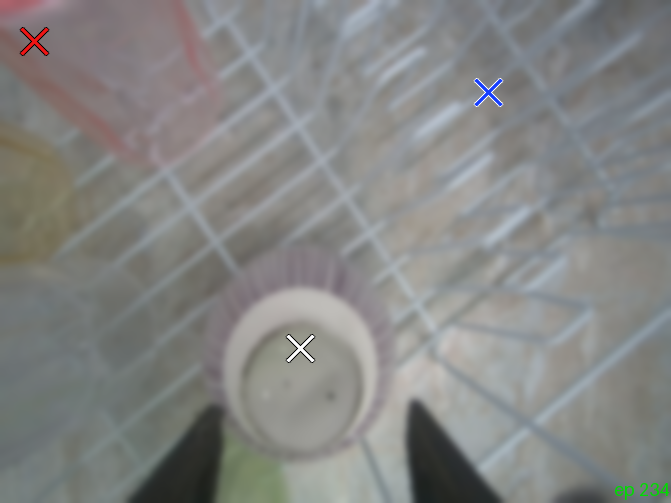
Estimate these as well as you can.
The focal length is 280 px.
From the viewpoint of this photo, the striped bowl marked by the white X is 112 millimetres away.
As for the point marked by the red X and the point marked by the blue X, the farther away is the point marked by the blue X.
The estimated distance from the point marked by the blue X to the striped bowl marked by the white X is 220 millimetres.
